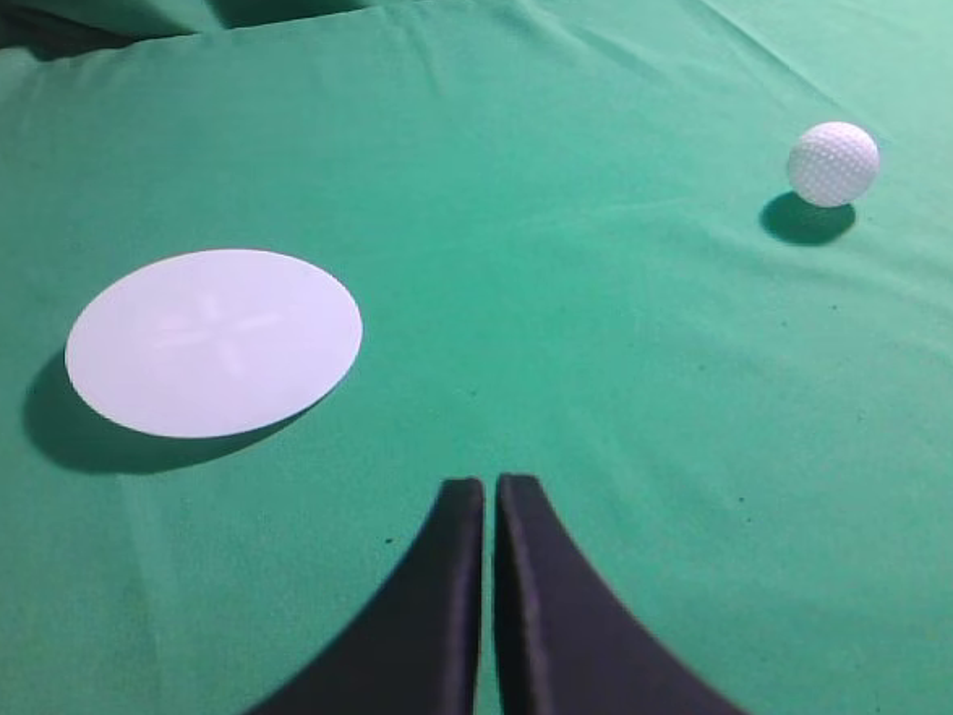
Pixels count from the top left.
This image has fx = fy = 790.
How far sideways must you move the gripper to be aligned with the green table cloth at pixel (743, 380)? It comes to 9.9cm to the right.
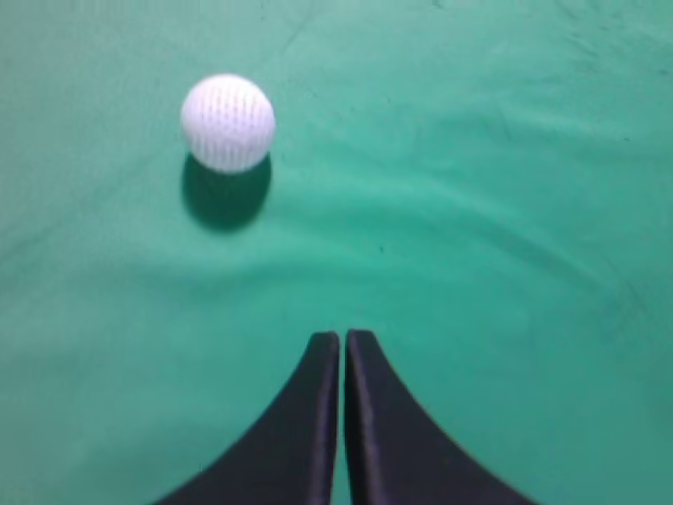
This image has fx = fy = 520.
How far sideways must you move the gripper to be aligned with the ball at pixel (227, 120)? It comes to 4.7cm to the left.
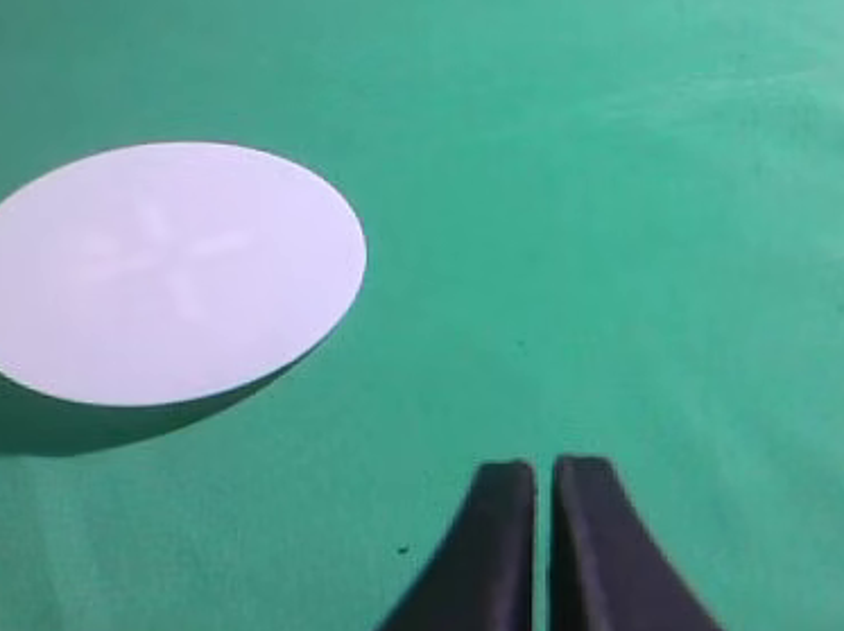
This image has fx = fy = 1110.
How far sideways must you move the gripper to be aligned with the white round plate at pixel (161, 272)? It comes to 11.4cm to the left.
